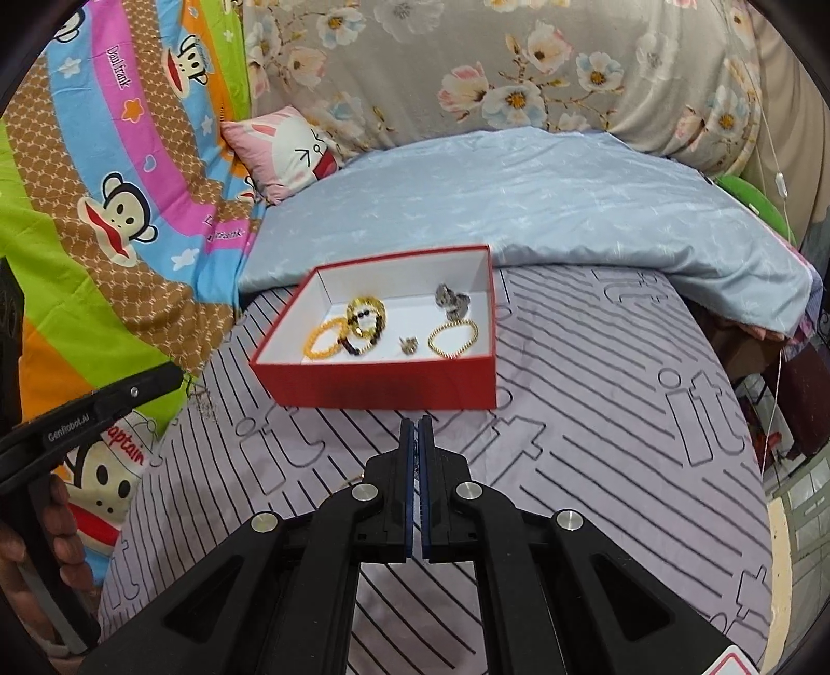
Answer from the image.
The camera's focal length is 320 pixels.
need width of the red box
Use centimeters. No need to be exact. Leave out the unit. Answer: 25
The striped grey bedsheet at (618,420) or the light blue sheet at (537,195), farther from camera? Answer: light blue sheet
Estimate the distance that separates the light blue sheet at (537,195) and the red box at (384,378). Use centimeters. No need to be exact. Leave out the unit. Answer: 48
